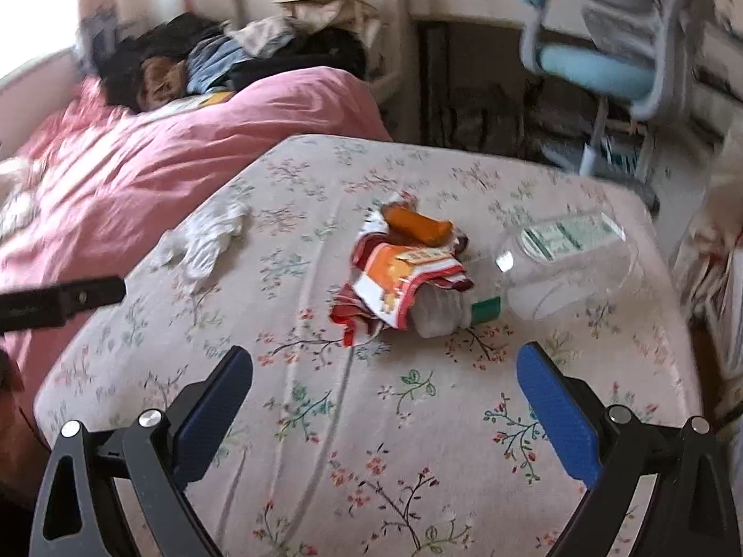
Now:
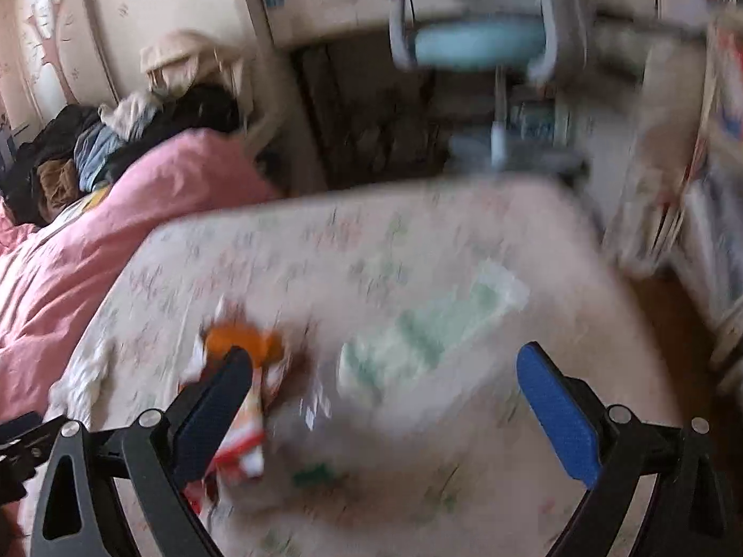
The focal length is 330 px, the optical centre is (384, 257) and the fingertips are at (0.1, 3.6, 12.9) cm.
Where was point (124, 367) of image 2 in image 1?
[260, 231]
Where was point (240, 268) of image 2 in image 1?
[393, 181]
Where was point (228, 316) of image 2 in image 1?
[405, 203]
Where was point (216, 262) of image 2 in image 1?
[368, 172]
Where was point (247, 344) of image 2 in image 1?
[421, 226]
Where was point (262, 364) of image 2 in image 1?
[435, 241]
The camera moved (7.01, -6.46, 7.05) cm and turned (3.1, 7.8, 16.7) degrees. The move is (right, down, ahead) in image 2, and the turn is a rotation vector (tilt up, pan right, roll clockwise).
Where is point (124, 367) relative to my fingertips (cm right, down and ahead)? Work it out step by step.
Same point in image 1: (260, 231)
Lens distortion: too large to triangulate
Estimated depth: about 20.5 cm
Right of the camera: about -22.4 cm
Down from the camera: about 9.5 cm
Offset = (right, down, depth) - fingertips = (-22.4, 9.5, 20.5) - (0.1, 3.6, 12.9) = (-22.5, 5.9, 7.6) cm
Is that point where the fingertips would close? no
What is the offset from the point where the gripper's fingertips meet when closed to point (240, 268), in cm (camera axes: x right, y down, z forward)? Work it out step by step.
Same point in image 1: (393, 181)
Lens distortion: too large to triangulate
Estimated depth: about 27.1 cm
Right of the camera: about -12.6 cm
Down from the camera: about 1.0 cm
Offset = (right, down, depth) - fingertips = (-12.6, 1.0, 27.1) - (0.1, 3.6, 12.9) = (-12.7, -2.6, 14.2) cm
Is that point where the fingertips would close? no
